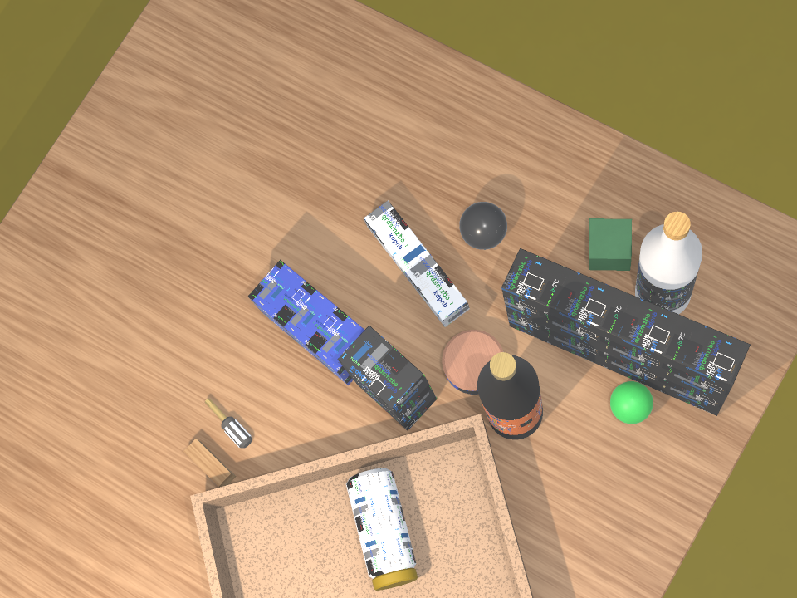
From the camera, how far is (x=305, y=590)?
185.0 centimetres

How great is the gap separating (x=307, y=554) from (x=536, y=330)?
432mm

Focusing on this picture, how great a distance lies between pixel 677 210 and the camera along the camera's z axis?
1.923 meters

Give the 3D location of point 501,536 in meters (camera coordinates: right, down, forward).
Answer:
(0.136, 0.315, 1.836)

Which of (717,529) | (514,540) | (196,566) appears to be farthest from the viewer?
(717,529)

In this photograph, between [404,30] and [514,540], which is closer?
[514,540]

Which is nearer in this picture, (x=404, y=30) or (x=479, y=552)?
(x=479, y=552)

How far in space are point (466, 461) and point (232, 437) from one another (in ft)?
1.064

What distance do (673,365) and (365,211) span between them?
1.729 feet

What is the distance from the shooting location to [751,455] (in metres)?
2.649

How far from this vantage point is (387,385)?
1.742m

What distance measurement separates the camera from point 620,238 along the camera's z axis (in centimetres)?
186.5

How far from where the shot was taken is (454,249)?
1951 mm

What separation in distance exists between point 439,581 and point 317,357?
342 mm

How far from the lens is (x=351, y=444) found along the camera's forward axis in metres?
1.897

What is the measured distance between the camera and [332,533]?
1.866 m

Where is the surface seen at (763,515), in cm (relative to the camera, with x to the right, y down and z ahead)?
(69.2, 41.0, 261.8)
